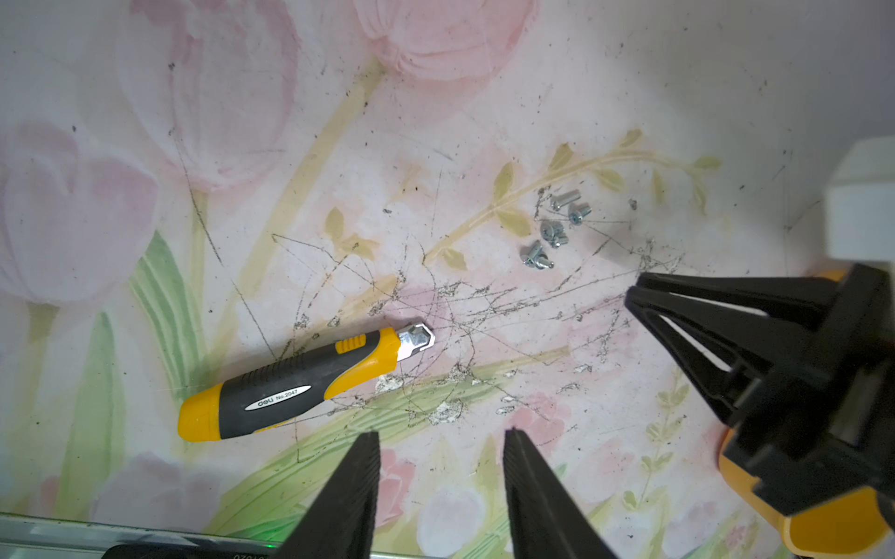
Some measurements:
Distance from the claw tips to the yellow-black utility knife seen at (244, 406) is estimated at 0.15m.
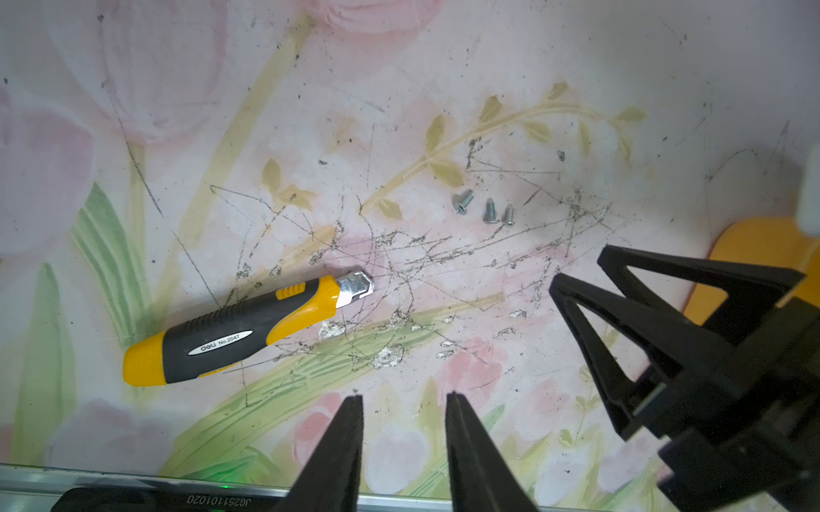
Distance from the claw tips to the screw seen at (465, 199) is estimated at 0.16m.
